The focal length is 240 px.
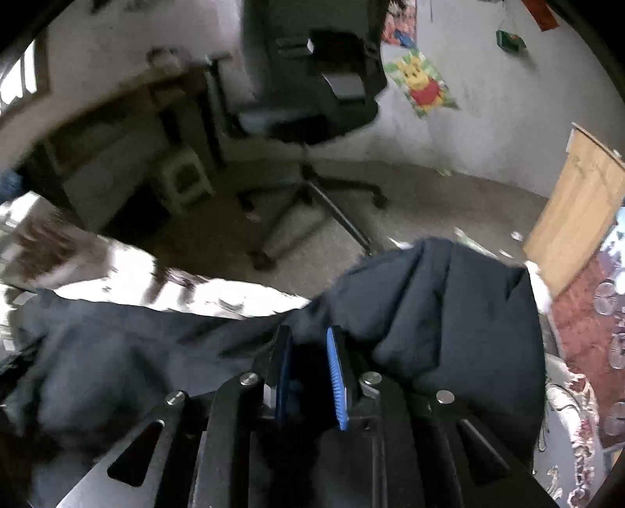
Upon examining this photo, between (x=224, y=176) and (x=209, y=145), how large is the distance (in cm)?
26.6

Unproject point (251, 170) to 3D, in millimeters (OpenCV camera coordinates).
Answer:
(-346, -620, 1347)

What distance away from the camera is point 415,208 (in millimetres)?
1037

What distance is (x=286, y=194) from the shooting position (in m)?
1.084

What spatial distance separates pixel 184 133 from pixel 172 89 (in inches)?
21.74

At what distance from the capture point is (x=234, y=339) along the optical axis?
13.7 centimetres

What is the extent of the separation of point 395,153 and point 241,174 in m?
0.955

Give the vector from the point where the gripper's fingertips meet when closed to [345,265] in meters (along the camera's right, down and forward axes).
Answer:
(0.130, -0.061, 0.715)

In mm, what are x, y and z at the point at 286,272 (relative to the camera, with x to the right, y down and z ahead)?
(-77, 1, 840)

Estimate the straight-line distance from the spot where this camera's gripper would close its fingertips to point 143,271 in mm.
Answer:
322

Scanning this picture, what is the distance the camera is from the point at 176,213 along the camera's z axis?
108.1 centimetres

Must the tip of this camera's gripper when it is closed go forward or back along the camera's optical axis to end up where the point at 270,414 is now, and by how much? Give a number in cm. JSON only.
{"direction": "back", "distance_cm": 6.5}

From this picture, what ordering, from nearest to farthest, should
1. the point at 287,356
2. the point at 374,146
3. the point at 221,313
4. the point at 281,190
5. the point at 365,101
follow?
the point at 287,356, the point at 221,313, the point at 365,101, the point at 281,190, the point at 374,146

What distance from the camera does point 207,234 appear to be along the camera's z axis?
99.2 centimetres

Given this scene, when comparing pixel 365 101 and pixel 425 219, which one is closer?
pixel 365 101

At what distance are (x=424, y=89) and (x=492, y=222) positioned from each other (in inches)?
32.61

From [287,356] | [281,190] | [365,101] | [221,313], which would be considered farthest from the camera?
[281,190]

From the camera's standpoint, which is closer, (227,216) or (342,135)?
(342,135)

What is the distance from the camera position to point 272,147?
4.446ft

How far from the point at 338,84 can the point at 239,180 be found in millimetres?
954

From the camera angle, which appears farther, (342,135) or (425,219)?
(425,219)

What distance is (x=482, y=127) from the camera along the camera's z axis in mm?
995

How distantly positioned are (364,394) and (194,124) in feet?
5.516

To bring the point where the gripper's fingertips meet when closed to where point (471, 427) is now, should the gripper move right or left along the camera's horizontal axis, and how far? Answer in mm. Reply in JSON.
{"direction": "right", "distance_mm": 47}

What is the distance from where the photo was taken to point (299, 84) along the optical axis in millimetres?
425

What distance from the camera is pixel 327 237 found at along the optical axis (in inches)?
37.05

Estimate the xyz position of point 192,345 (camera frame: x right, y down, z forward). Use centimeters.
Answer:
(-7.5, 4.7, 13.8)
